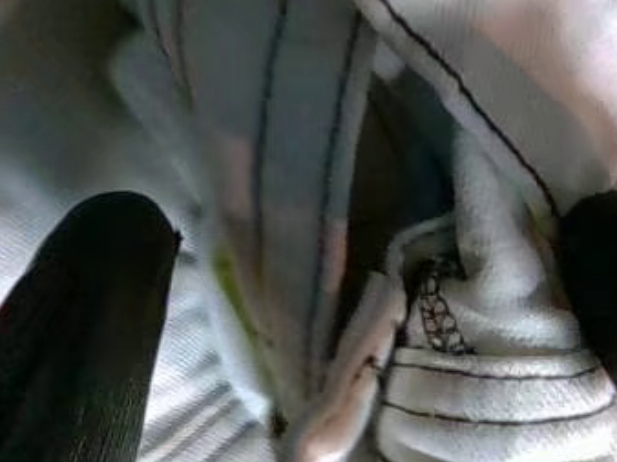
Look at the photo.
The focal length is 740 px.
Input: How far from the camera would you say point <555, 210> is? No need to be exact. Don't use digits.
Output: Ten centimetres.
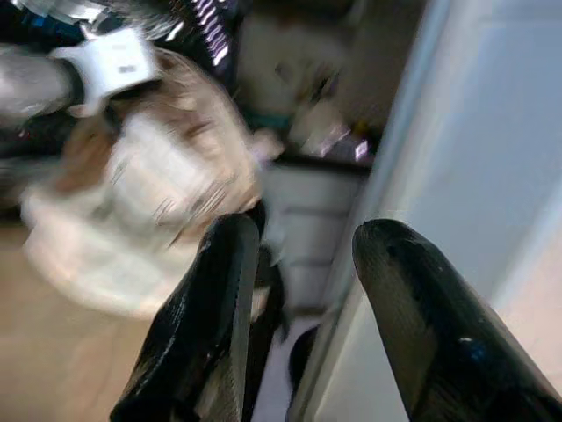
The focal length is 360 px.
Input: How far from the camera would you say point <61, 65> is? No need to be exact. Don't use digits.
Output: Thirty centimetres.
